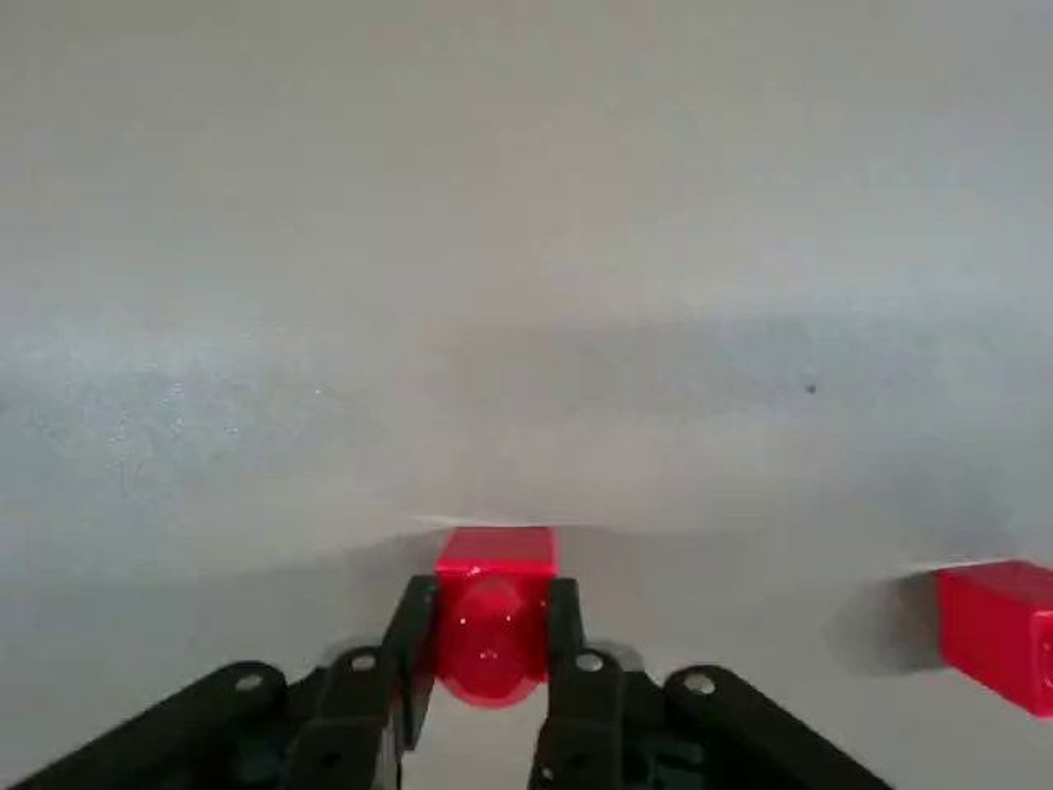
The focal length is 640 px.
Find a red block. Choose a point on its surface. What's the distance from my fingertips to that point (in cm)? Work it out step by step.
Where the fingertips would meet: at (495, 611), depth ≈ 15.6 cm
Red block: at (996, 608), depth ≈ 18.4 cm
Forward = object depth − fingertip depth = 18.4 − 15.6 = 2.8 cm
Right of the fingertips ≈ 14.4 cm
Down from the fingertips ≈ 0.9 cm
Straight-line distance = √(forward² + right² + down²) = √(2.8² + 14.4² + 0.9²) = 14.7 cm
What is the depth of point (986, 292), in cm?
20.2
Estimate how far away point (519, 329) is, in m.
0.193
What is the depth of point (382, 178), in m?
0.189
